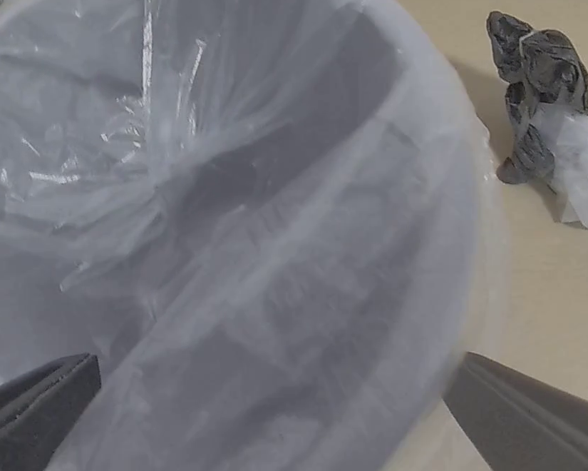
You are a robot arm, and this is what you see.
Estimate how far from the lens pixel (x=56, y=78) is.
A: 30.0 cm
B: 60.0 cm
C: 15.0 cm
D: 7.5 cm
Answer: C
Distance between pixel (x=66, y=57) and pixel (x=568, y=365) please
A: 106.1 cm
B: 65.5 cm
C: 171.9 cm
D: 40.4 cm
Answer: D
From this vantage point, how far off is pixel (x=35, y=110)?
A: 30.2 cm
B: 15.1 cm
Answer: B
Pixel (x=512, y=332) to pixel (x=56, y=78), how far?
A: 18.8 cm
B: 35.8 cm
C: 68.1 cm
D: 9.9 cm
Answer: B
